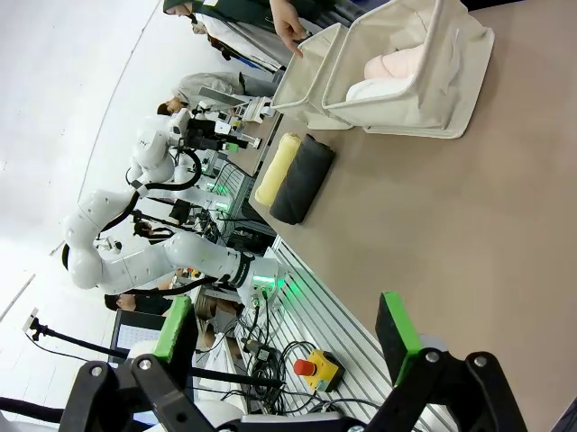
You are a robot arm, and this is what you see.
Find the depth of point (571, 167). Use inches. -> 10.4 in
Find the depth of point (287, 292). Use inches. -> 41.4 in
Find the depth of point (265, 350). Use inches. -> 39.0 in
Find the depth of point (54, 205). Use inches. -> 144.6 in
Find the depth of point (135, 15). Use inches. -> 131.6 in
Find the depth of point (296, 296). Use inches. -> 39.4 in
